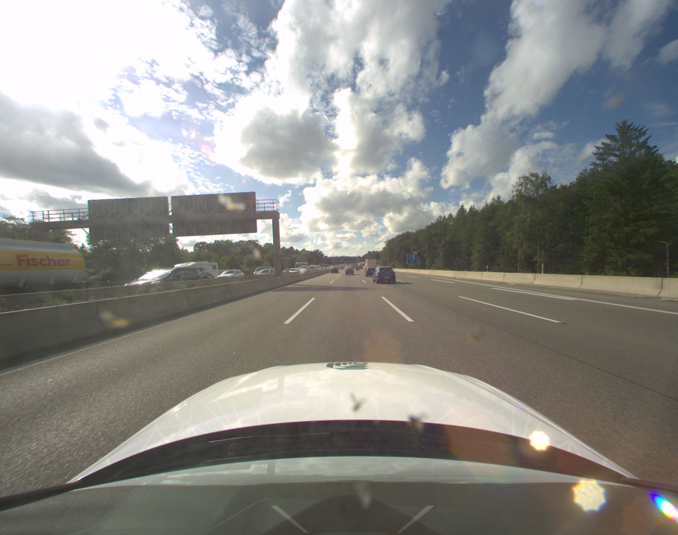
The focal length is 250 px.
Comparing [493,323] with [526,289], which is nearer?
[493,323]

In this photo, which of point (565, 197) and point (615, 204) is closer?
point (615, 204)

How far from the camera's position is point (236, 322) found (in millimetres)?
7331

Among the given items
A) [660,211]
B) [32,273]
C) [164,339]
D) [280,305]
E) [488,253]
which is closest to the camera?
[164,339]

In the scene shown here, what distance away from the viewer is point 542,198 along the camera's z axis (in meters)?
49.7

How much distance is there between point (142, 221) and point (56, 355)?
25.8 meters

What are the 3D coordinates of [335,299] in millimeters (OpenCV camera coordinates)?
(-408, 1601, 12380)

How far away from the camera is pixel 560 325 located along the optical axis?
622 centimetres

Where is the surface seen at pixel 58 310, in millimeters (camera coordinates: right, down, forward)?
(-6147, 942, 5472)

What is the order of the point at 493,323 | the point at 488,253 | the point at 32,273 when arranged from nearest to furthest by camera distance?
the point at 493,323 → the point at 32,273 → the point at 488,253

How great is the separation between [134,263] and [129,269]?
1293 mm

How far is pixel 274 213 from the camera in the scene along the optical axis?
82.1 ft

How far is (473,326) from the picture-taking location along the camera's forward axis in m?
6.21

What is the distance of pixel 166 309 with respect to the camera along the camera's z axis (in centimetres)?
851

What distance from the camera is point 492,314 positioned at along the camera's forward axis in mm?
7845

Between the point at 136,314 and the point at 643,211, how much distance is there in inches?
2159

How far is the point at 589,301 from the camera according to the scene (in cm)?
989

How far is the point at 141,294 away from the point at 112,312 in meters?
1.38

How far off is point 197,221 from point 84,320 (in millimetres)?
22334

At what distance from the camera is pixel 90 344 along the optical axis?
535 centimetres

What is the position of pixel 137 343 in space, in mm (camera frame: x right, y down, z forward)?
(-4373, 1628, 5392)

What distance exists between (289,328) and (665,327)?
8.83 m

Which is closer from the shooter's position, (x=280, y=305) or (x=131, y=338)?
(x=131, y=338)
